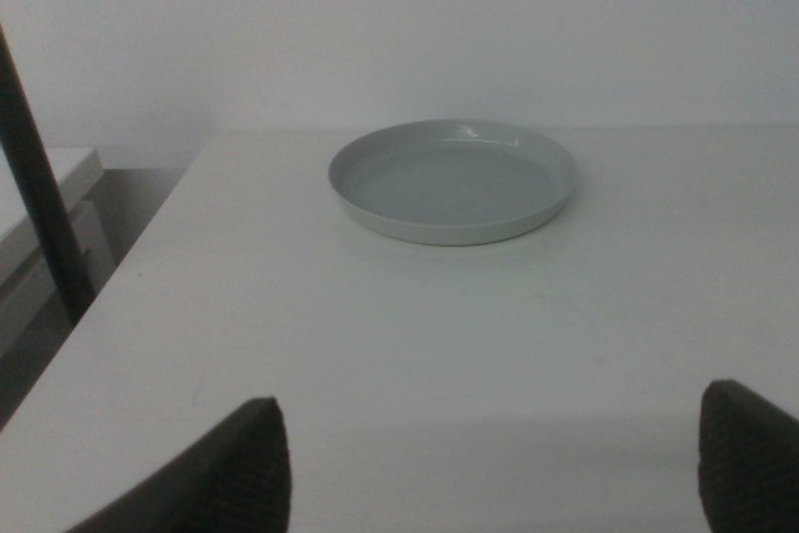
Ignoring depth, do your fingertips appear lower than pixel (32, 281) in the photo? Yes.
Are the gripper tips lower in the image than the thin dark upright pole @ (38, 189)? Yes.
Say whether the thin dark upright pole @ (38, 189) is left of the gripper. yes
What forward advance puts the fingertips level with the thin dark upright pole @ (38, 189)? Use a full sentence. Moving straight along its axis, the tool tip reaches the level of the thin dark upright pole @ (38, 189) after 0.262 meters.
